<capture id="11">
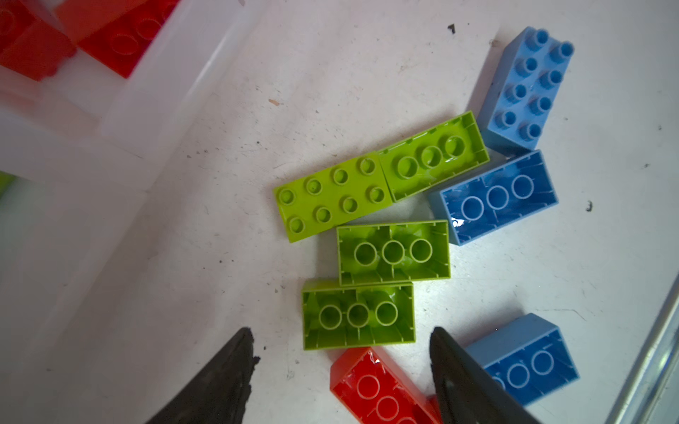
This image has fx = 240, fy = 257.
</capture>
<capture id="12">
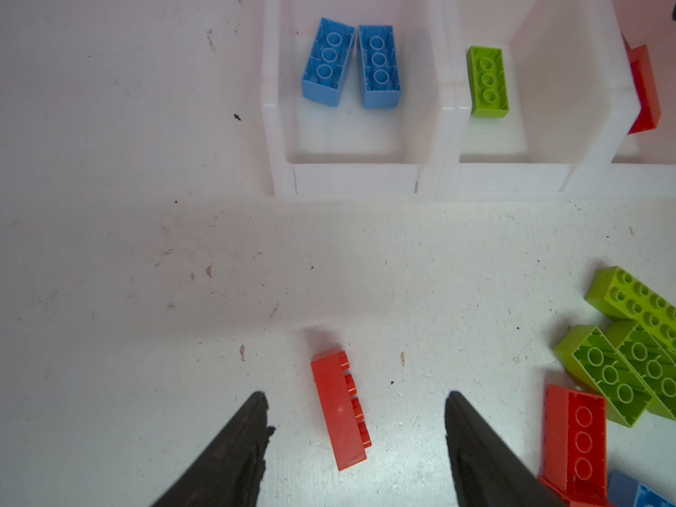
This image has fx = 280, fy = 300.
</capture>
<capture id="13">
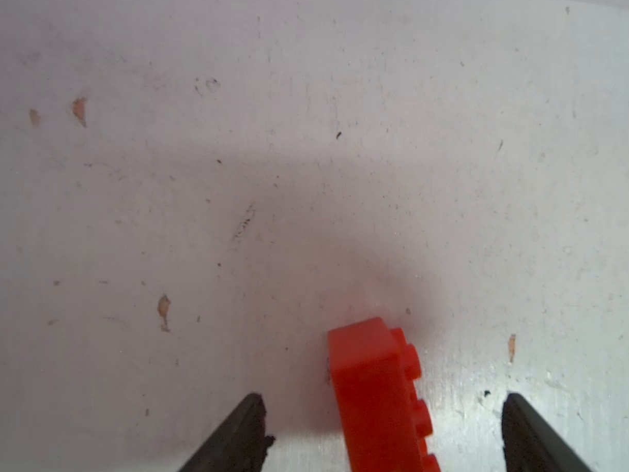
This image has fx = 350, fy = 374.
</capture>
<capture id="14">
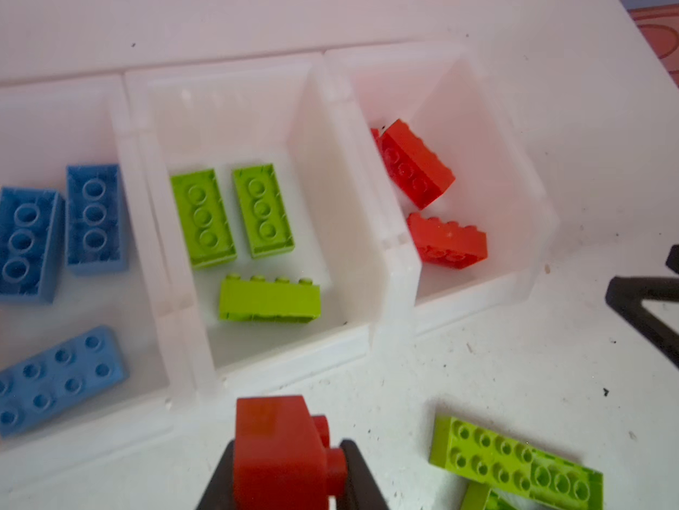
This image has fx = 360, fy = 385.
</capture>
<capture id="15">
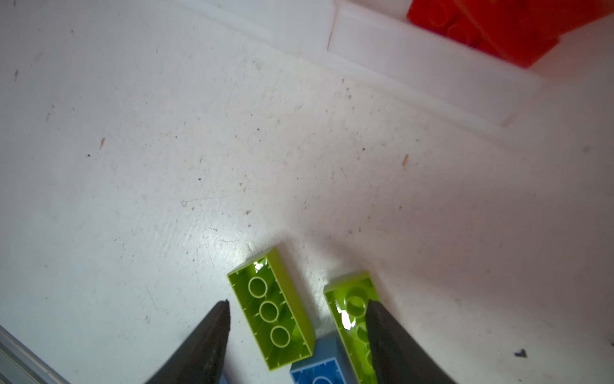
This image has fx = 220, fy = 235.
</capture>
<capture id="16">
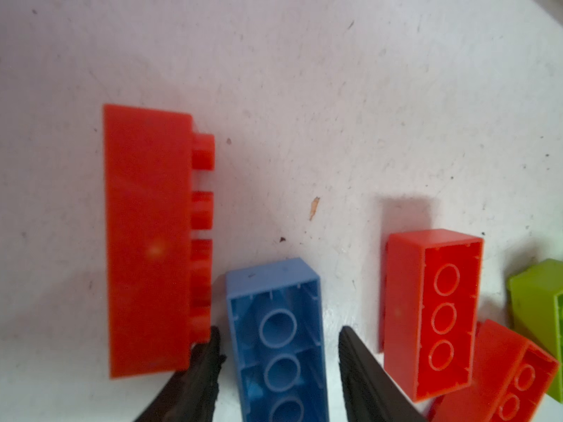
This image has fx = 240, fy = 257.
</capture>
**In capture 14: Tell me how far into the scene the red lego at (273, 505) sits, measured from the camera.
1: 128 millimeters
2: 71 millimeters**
2

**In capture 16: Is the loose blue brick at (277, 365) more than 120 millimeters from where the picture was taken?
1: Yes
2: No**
2

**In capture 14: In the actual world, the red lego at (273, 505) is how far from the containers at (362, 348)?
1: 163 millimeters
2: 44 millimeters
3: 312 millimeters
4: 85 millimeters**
1

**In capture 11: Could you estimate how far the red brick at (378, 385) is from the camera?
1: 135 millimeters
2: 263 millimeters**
1

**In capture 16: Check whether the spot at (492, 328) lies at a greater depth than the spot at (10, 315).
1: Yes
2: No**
1

